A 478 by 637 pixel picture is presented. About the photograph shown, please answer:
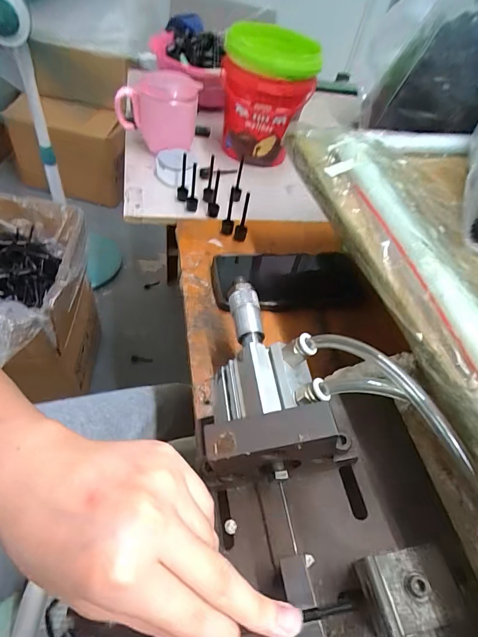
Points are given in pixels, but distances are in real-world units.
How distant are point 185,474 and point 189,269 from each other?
26.2 cm

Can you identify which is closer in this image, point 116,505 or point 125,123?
point 116,505

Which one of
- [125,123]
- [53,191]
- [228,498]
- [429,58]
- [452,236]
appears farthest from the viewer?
[53,191]

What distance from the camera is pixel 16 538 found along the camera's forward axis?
157 millimetres

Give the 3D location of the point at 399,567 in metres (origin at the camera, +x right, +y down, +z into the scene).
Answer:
(0.090, 0.140, 0.203)

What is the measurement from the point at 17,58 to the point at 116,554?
1.135m

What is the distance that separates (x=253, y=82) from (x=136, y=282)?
957 mm

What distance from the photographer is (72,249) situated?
2.714 feet

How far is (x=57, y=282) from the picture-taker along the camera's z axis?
0.717 meters

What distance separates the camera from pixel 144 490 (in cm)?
15.7

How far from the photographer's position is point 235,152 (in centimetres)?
58.5

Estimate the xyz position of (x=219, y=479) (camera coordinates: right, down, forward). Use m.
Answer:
(-0.012, 0.101, 0.228)

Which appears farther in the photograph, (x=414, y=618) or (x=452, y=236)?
(x=452, y=236)

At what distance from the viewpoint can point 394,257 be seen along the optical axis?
239 mm

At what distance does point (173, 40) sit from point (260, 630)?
0.813 m

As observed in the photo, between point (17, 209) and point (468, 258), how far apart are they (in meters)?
0.922

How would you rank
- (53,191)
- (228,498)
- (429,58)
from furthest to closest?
1. (53,191)
2. (429,58)
3. (228,498)

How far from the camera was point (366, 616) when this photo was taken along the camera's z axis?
0.196 metres

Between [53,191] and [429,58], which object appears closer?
[429,58]

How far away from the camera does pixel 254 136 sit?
1.757ft

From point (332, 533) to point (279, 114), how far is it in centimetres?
49.9

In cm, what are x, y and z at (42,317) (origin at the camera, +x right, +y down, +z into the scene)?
(-35.6, -0.3, 65.8)

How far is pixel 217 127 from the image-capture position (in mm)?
708
